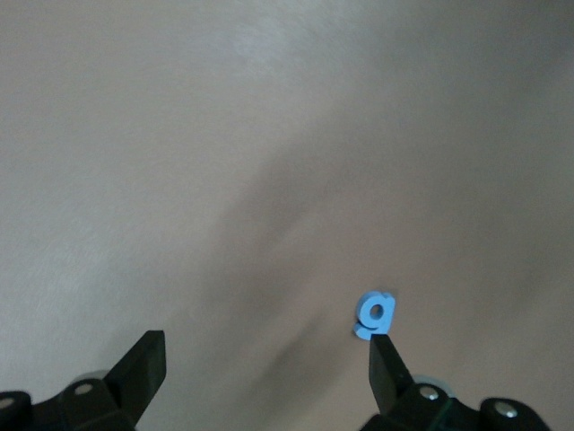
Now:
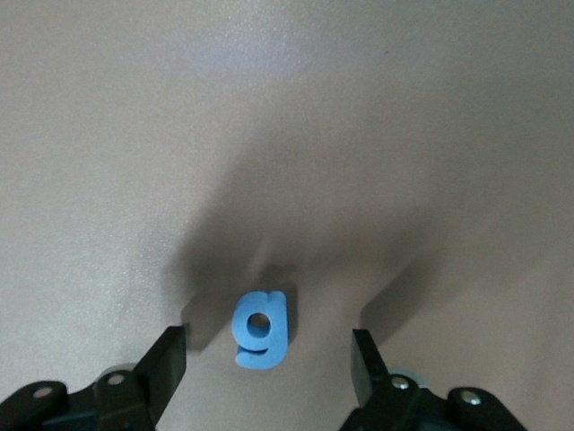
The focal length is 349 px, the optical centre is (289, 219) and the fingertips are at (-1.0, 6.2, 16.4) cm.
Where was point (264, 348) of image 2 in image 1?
[376, 327]
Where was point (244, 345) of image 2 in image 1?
[364, 323]
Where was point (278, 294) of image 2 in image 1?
[388, 295]
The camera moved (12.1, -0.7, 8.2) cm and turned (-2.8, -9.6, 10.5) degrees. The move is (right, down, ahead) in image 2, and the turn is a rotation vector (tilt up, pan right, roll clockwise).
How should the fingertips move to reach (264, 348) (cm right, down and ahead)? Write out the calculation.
Match in image 1: (376, 327)
Lens distortion: small
Corrected for the turn = (376, 327) rotated by (2.8, 9.6, -10.5) degrees = (458, 291)
Parallax in x = 458 − 264 = 194 px
Pixels from centre = 458 − 289 = 169 px
Depth = (focal length × move right − pixels from centre × move ahead) ÷ parallax = (349 × 12.1 − 169 × 8.2) ÷ 194 = (4222.9 − 1385.8) ÷ 194 = 2837.1 ÷ 194 = 14.6 cm
Right of the camera = (x − centre x) × depth ÷ focal length = (264 − 289) × 14.6 ÷ 349 = -1.0 cm
Down from the camera = (y − centre y) × depth ÷ focal length = (348 − 219) × 14.6 ÷ 349 = 5.4 cm
From the fingertips = (right, down, depth) − fingertips = (-1.0, 5.4, 14.6) − (-1.0, 6.2, 16.4) = (0.0, -0.8, -1.8) cm
Would closing now pinch that exact spot? yes
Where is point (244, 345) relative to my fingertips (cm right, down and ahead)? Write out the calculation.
Match in image 1: (364, 323)
Lens distortion: small
Corrected for the turn = (364, 323) rotated by (2.8, 9.6, -10.5) degrees = (444, 289)
Parallax in x = 444 − 244 = 200 px
Pixels from centre = 444 − 289 = 155 px
Depth = (focal length × move right − pixels from centre × move ahead) ÷ parallax = (349 × 12.1 − 155 × 8.2) ÷ 200 = (4222.9 − 1271) ÷ 200 = 2951.9 ÷ 200 = 14.8 cm
Right of the camera = (x − centre x) × depth ÷ focal length = (244 − 289) × 14.8 ÷ 349 = -1.9 cm
Down from the camera = (y − centre y) × depth ÷ focal length = (345 − 219) × 14.8 ÷ 349 = 5.3 cm
From the fingertips = (right, down, depth) − fingertips = (-1.9, 5.3, 14.8) − (-1.0, 6.2, 16.4) = (-0.9, -0.9, -1.6) cm
Would closing now pinch that exact spot? maybe
